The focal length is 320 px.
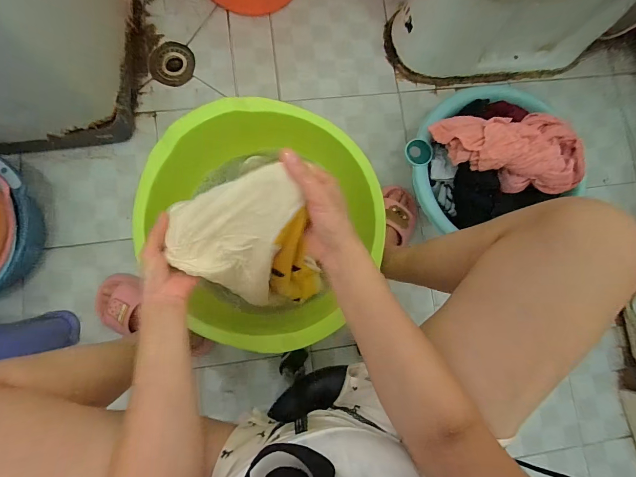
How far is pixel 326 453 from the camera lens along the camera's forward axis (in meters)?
0.328

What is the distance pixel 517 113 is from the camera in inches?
24.39

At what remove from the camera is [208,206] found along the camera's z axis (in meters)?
0.402

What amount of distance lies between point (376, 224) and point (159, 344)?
1.290 ft

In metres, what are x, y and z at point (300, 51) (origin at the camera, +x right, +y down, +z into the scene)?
(-0.042, -0.460, 0.798)

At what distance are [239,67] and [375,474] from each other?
0.843m

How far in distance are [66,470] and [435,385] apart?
36.8 centimetres

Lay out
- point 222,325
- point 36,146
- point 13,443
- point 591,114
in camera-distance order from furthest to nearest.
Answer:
point 591,114 → point 36,146 → point 222,325 → point 13,443

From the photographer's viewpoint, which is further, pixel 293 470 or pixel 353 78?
pixel 353 78

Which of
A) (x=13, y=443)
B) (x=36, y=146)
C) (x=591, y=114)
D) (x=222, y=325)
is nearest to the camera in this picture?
(x=13, y=443)

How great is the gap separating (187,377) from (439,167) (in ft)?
1.866

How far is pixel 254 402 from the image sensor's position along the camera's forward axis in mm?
682

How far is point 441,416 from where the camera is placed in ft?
0.988

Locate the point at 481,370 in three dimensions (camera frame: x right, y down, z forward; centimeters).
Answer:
(16.9, 13.6, 33.5)

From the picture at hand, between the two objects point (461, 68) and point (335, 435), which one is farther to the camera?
point (461, 68)

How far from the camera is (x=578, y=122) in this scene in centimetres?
82.1

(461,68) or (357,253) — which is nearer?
(357,253)

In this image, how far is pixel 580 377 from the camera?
0.820m

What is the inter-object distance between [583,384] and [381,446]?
774mm

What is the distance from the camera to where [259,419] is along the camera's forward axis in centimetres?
47.5

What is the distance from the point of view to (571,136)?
0.594 m

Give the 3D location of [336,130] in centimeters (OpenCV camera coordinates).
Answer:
(3.4, -20.3, 61.0)

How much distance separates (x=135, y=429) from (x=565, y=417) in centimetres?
91.3
